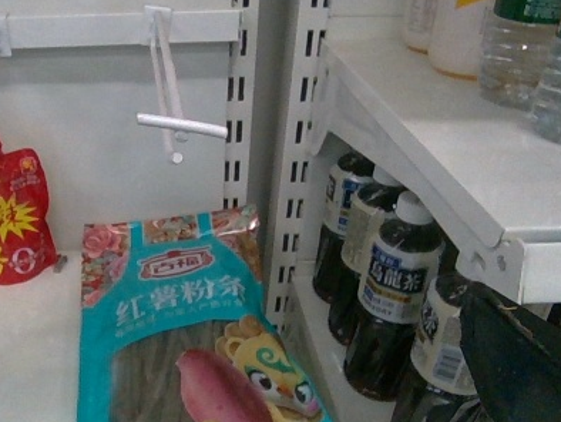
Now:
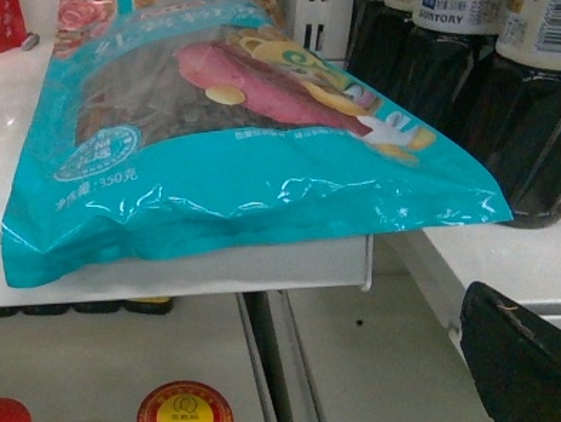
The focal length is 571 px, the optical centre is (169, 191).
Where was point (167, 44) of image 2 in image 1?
[171, 338]
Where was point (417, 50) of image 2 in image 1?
[362, 317]
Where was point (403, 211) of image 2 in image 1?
out of view
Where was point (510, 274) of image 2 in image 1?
out of view
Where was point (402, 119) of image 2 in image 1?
out of view
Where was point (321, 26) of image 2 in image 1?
[296, 233]
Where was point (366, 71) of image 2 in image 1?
[330, 289]
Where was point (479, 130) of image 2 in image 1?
[401, 401]
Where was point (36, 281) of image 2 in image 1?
out of view
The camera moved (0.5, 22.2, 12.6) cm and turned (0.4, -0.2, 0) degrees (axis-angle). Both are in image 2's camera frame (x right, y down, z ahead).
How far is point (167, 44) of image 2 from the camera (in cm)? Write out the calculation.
Match in image 1: (171, 338)
Lens distortion: small
Without the rotation = (171, 338) rotated by (-0.4, 0.2, 0) degrees = (173, 342)
Parallax in y = 342 − 44 = 298 px
Pixels from centre = 342 − 191 = 151 px
Depth = (focal length × move down − pixels from centre × move ahead) / parallax = (571 × 22.2 − 151 × 12.6) / 298 = (12676.2 − 1902.6) / 298 = 10773.6 / 298 = 36.2 cm
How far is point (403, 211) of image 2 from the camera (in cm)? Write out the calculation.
Match in image 1: out of view, so can't triangulate
Depth ≈ 22.7 cm
